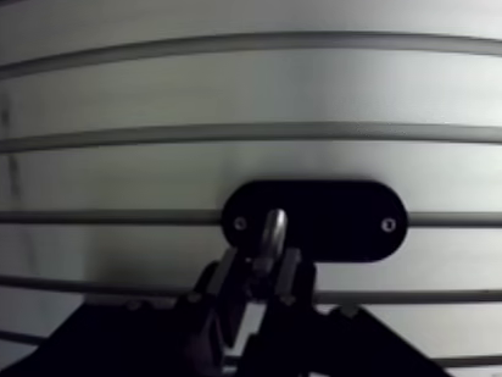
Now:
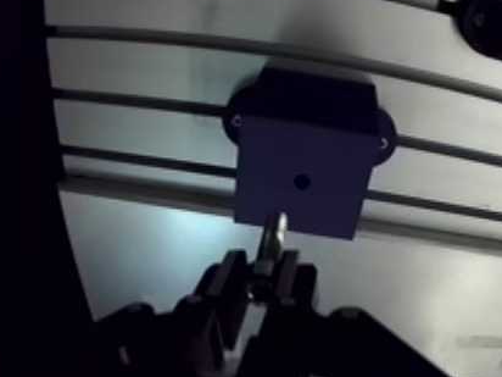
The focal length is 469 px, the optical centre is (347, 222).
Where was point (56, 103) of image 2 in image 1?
out of view
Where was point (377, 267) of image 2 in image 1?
out of view
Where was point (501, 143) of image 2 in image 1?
hidden
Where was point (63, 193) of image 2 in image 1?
out of view
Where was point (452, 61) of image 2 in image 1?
hidden
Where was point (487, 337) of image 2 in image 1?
out of view
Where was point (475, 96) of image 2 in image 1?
hidden
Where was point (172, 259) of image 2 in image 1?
out of view
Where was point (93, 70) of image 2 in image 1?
out of view
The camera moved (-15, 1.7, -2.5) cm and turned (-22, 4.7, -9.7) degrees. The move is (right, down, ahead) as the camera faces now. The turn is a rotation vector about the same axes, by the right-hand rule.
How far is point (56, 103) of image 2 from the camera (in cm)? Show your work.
Same point in image 1: out of view, so can't triangulate
Estimated depth ~ 29.7 cm
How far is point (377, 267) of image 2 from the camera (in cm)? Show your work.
Same point in image 1: out of view, so can't triangulate
Estimated depth ~ 39.0 cm
